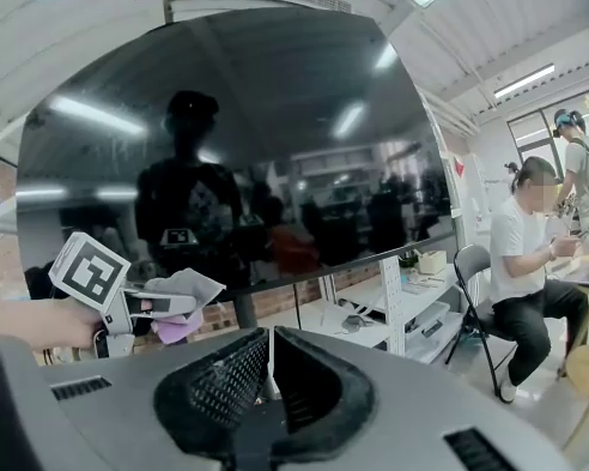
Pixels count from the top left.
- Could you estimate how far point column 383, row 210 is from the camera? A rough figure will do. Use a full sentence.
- Point column 383, row 210 is at a depth of 14 inches.
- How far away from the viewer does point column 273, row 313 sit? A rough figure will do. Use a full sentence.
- Looking through the camera, point column 273, row 313 is about 48 inches away.
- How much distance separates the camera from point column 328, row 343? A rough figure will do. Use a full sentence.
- The range from the camera to point column 328, row 343 is 3 inches.
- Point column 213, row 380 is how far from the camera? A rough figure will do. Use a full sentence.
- From the viewpoint of this photo, point column 213, row 380 is 2 inches away.
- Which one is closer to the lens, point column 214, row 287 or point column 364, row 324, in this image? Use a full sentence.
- Out of point column 214, row 287 and point column 364, row 324, closest to the camera is point column 214, row 287.
